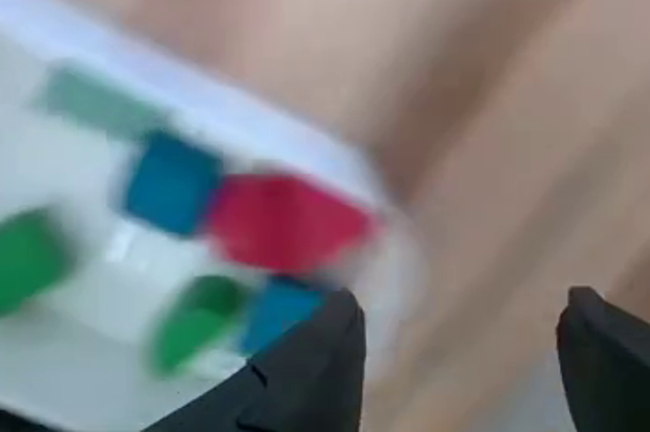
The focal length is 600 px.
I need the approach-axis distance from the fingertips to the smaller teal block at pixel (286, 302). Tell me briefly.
Something like 11.4 centimetres.

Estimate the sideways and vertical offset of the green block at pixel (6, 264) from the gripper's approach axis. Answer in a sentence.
The gripper should go 16.7 centimetres to the left and 4.1 centimetres down.

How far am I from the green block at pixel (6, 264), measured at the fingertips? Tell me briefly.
20.6 centimetres in a straight line.

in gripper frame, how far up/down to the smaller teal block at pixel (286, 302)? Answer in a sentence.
Move 5.7 centimetres down.

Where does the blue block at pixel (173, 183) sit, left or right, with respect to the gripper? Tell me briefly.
The blue block at pixel (173, 183)? left.

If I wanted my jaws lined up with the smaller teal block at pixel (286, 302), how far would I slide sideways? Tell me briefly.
5.8 centimetres to the left, approximately.

